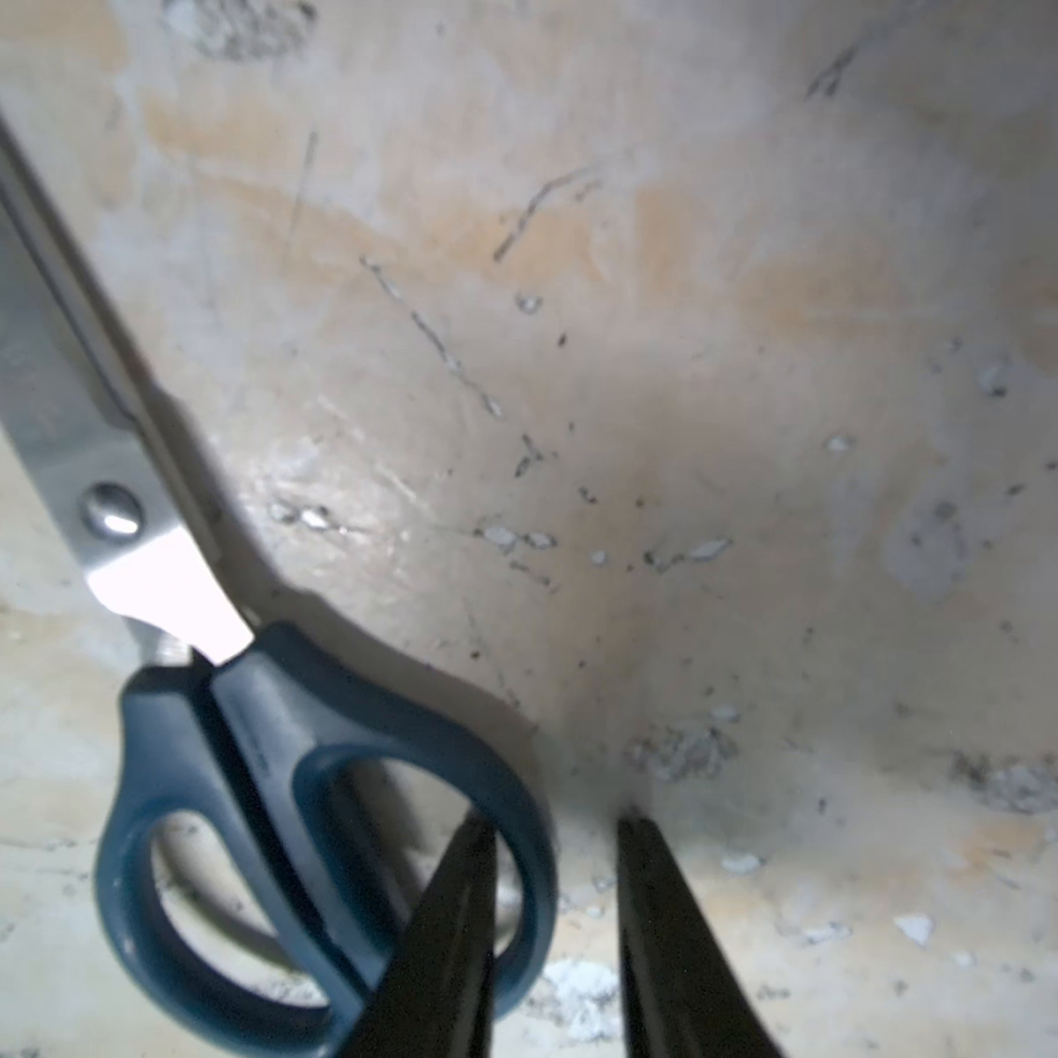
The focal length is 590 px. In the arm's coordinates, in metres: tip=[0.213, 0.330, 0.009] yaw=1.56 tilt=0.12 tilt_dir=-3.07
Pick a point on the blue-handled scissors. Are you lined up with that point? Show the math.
Blue-handled scissors: at (249, 729)
Where the gripper would land: (544, 856)
Gap right in the picture ≈ -0.038 m
Gap up in the picture ≈ 0.030 m
Picture right, in the arm's axes = (cos(yaw), sin(yaw)) = (cos(1.56), sin(1.56)) = (0.011, 1.000)
Picture up, in the arm's axes = (-sin(yaw), cos(yaw)) = (-1.000, 0.011)
Move = gap right * picture right + gap up * picture up = -0.038 * (0.011, 1.000) + 0.030 * (-1.000, 0.011) = (-0.030, -0.038) m
New position = tip + move = (0.213, 0.330) + (-0.030, -0.038) = (0.183, 0.292) m
Distance to move = sqrt((-0.030)^2 + (-0.038)^2) = 0.048 m
Lined up (within 0.02 m)? 0.048 >= 0.02, so no
